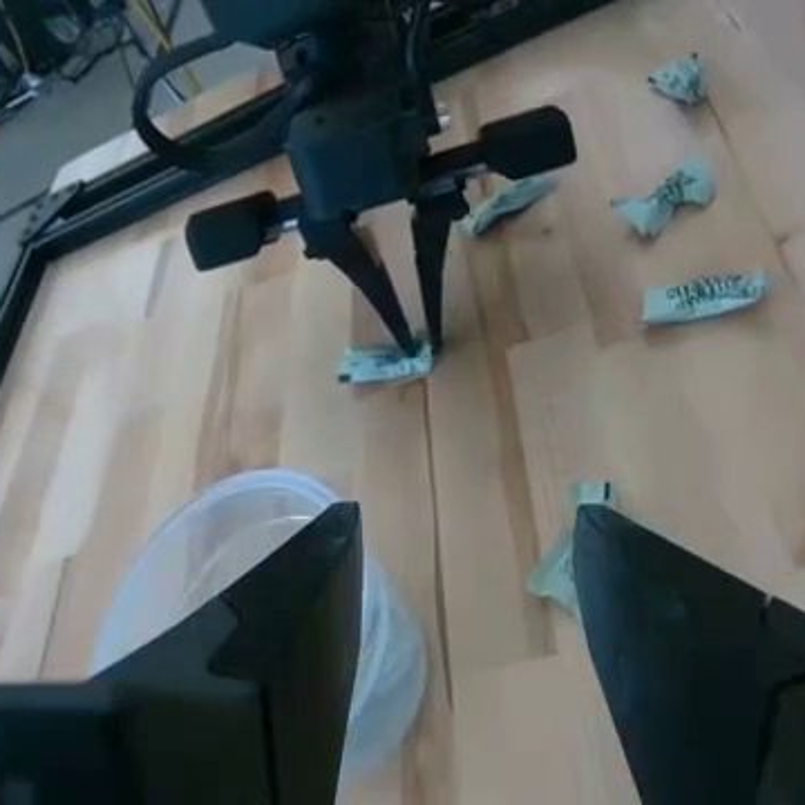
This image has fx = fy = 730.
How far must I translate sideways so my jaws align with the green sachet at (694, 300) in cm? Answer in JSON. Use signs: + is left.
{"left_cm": -11.7}

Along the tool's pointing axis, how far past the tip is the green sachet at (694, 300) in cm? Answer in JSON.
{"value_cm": 22.1}

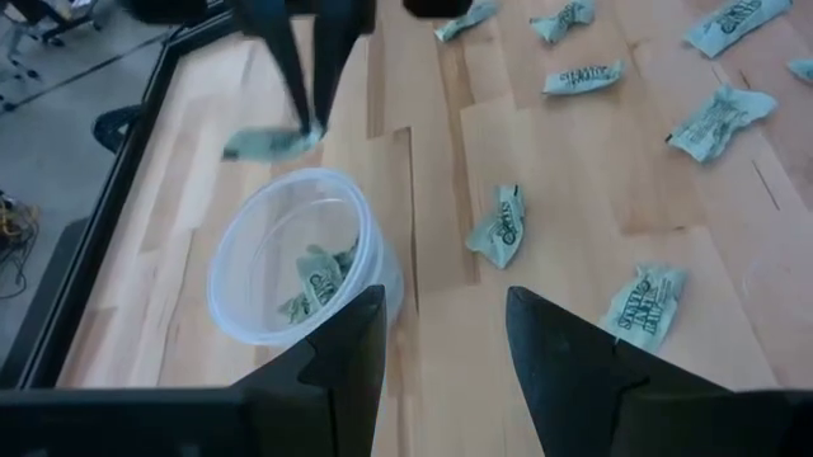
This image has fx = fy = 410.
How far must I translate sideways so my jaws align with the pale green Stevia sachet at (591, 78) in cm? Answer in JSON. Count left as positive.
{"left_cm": -11.9}

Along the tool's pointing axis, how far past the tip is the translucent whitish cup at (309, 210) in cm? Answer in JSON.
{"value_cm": 15.4}

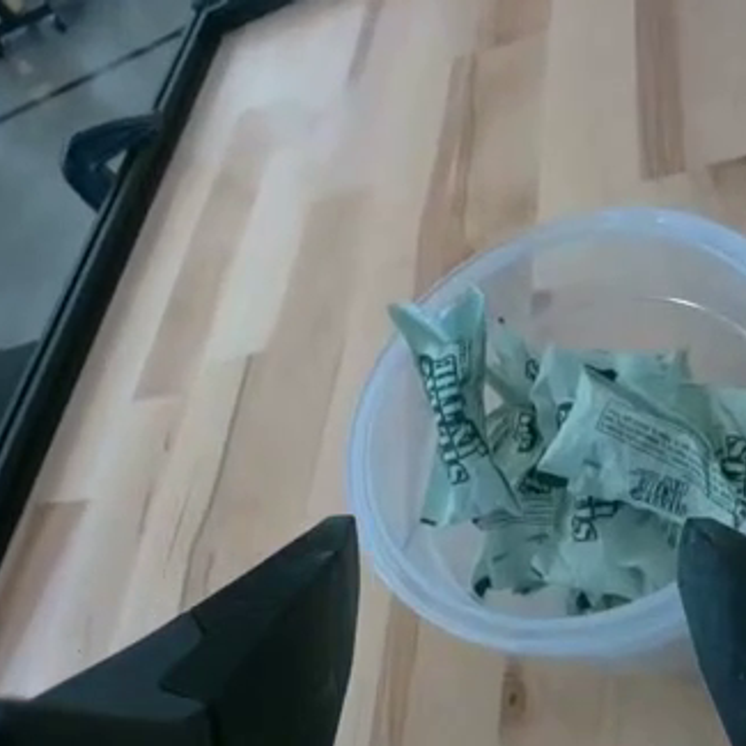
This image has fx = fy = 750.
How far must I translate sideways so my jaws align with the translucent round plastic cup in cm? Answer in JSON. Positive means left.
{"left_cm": -3.1}

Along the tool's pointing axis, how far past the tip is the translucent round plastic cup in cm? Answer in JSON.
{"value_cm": 8.6}

